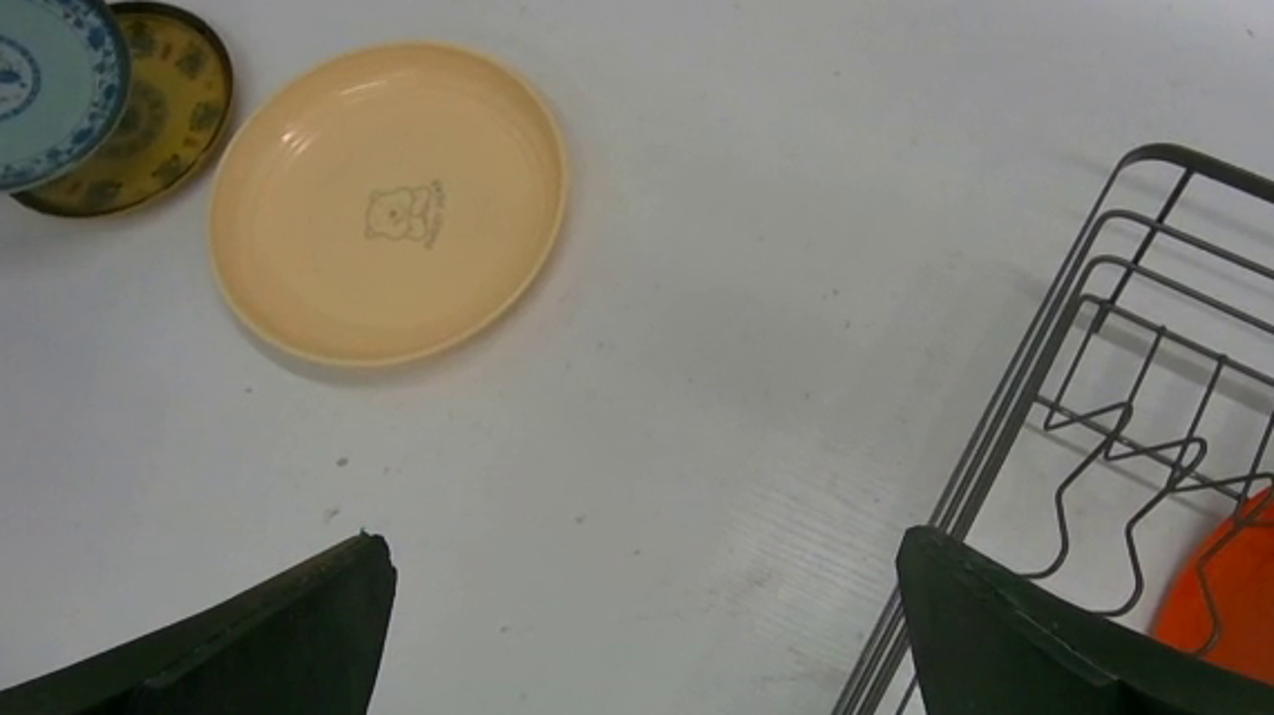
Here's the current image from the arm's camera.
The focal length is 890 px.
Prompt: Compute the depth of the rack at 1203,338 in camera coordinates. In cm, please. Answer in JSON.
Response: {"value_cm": 43.9}

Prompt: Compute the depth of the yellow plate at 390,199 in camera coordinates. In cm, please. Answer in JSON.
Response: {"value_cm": 49.2}

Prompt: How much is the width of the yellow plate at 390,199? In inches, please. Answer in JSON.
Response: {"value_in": 7.6}

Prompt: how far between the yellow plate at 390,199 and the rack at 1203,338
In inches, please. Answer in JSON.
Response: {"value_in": 17.1}

